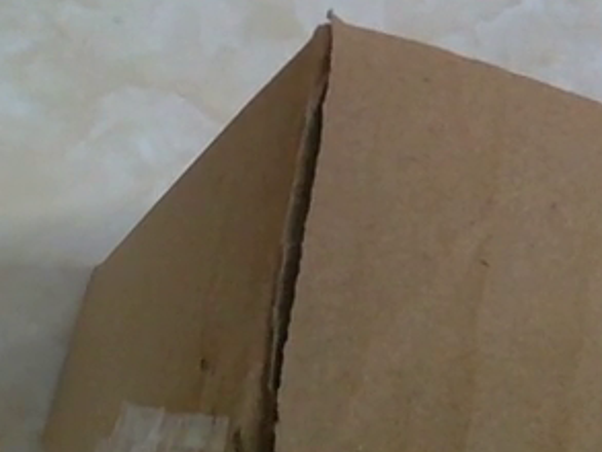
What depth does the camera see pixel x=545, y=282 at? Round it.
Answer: It's roughly 9 cm from the lens.
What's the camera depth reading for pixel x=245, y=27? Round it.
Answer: It's about 26 cm away.
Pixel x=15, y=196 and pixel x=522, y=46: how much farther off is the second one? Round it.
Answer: 7 cm, approximately.
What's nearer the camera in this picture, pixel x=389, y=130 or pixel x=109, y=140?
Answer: Pixel x=389, y=130, I think.
